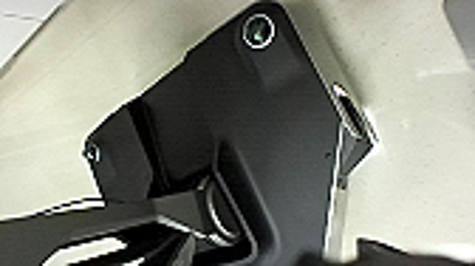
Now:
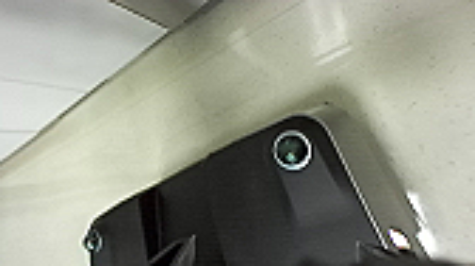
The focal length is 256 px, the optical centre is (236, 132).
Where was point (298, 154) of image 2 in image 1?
[263, 33]
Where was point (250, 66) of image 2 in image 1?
out of view
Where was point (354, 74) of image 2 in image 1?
out of view
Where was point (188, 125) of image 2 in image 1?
[158, 45]
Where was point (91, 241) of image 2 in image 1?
[90, 152]
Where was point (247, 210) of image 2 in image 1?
[226, 91]
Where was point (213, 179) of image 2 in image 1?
[194, 73]
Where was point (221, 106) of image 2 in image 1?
[188, 20]
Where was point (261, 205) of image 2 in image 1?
[237, 84]
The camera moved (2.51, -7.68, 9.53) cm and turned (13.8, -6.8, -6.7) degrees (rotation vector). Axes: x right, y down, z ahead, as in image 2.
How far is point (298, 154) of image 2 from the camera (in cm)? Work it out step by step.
In image 1: (263, 33)
Lens distortion: small
Corrected for the turn = (263, 33) rotated by (-13.8, 6.8, 6.7) degrees = (299, 103)
Shift in y = 103 - 154 = -51 px
Pixels from centre = 103 - 132 = -29 px
Depth = (focal length * move down - pixels from centre * move ahead) / shift = (256 * (-7.68) - (-29) * 9.53) / (-51) = (-1966.08 - (-276.37)) / (-51) = -1689.71 / (-51) = 33.1 cm
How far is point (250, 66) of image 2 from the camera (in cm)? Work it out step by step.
In image 1: out of view, so can't triangulate
Estimated depth ≈ 71.6 cm
